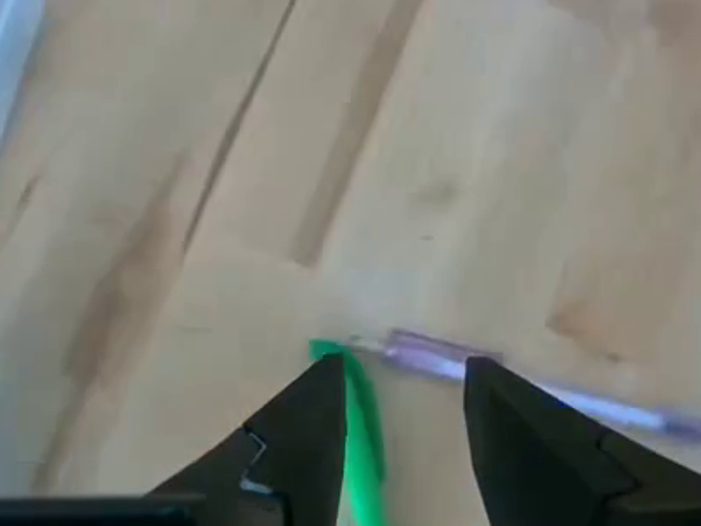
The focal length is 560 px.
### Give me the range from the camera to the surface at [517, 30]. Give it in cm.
25.4 centimeters.

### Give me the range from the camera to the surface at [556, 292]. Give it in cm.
23.9 centimeters.

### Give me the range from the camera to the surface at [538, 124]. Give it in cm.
24.9 centimeters.

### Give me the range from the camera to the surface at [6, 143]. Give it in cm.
21.7 centimeters.

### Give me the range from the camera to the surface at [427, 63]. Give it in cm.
24.5 centimeters.

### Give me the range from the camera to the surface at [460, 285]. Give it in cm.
23.4 centimeters.

